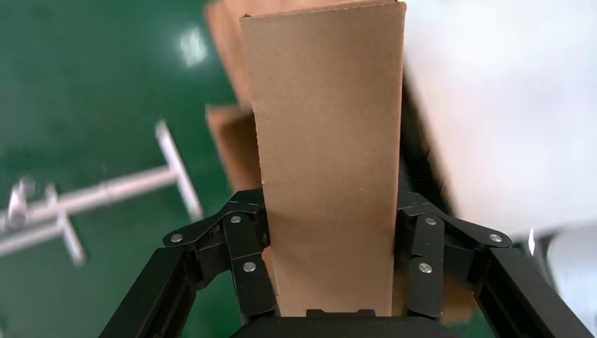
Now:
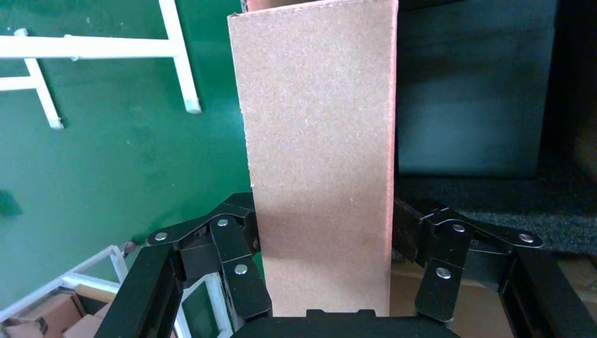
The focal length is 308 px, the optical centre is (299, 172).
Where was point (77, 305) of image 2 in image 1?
out of view
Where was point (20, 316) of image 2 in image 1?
out of view
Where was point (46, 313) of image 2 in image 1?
out of view
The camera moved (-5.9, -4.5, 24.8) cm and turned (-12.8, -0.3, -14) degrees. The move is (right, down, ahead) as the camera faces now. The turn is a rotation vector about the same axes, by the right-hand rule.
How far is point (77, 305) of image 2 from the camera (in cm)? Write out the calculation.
Match in image 1: out of view, so can't triangulate
Depth ~ 142.4 cm
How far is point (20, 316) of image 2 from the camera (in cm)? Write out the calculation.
Match in image 1: out of view, so can't triangulate
Depth ~ 130.4 cm
